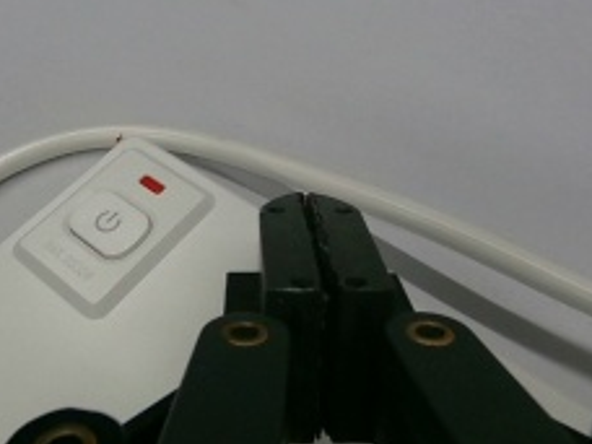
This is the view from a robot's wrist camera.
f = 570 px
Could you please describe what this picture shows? A black two-fingered gripper with its jaws closed is held over a white device that has a power button and a small red mark, with a white cord running behind it on a plain grey surface.
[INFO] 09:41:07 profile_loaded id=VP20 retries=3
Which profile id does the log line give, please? The id is VP20.
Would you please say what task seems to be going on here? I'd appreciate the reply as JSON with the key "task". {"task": "possibly reaching toward a white device to press its button"}
How far is the small red indicator at pixel [151, 183] from where the picture was taken? 5.1 inches.
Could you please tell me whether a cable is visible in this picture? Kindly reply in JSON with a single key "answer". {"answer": "yes"}
